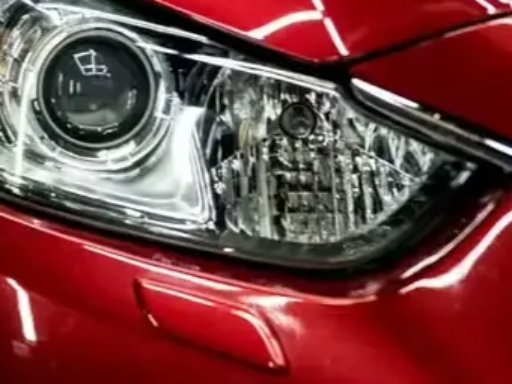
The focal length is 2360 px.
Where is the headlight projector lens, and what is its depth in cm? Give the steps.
Position in the image: (97, 91)
Edges: (41, 80), (155, 103)
Apparent size = sqrt((155 - 41)**2 + (103 - 80)**2) = 116 px
Actual size ~ 8.1 cm
Depth = focal length * actual size / apparent size = 2360 * 8.1 / 116 = 164.8 cm
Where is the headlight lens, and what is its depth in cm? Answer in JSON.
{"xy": [130, 113], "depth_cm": 164.3}
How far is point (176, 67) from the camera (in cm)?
163.9
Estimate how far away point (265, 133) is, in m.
1.617
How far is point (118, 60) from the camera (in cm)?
165.1
